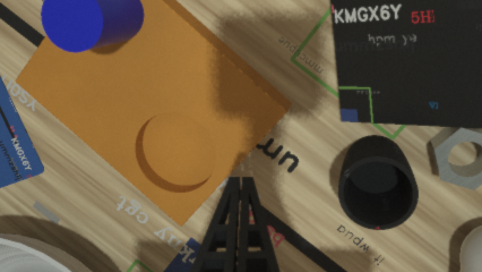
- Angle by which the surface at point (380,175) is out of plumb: 90 degrees
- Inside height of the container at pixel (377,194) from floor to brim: 2.9 centimeters
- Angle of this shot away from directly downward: 22 degrees
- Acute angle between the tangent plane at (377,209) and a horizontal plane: 87 degrees
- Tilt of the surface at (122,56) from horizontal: 0 degrees
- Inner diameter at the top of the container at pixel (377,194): 2.8 centimeters
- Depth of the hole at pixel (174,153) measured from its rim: 0.9 centimeters
